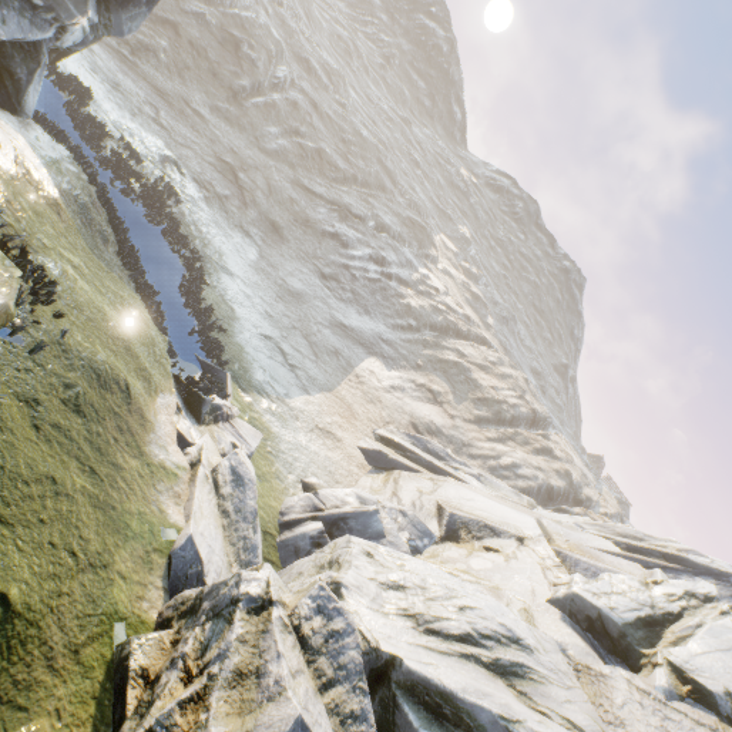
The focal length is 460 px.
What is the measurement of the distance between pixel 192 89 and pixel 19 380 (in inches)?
1120

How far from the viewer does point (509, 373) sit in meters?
42.4

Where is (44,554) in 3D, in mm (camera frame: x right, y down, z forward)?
(-3694, 2165, 5544)

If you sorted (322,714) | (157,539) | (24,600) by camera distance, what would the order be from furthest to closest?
(157,539), (322,714), (24,600)

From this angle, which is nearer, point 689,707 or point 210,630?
point 210,630

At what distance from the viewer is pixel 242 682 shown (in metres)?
5.32

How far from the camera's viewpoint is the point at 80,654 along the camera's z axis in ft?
18.1

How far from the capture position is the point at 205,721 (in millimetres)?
4838

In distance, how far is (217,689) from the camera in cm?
514

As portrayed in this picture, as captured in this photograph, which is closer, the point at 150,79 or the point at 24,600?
the point at 24,600

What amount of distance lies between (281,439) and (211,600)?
9.39m

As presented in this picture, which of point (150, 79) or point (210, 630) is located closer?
point (210, 630)

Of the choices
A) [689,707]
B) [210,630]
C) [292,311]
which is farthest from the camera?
[292,311]

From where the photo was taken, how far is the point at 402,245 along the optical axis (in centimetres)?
4222

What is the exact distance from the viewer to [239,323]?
18.9 m

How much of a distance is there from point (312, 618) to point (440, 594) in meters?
4.17

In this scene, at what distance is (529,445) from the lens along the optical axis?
114 feet

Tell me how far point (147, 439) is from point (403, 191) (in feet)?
164

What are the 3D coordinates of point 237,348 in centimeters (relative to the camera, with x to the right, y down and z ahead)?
(-478, -71, 1729)

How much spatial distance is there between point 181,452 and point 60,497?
13.0 feet

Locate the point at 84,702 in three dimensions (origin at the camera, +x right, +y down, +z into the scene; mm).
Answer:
(-3074, 3687, 5322)

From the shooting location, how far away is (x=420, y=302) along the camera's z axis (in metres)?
37.8

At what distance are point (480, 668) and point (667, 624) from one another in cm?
711
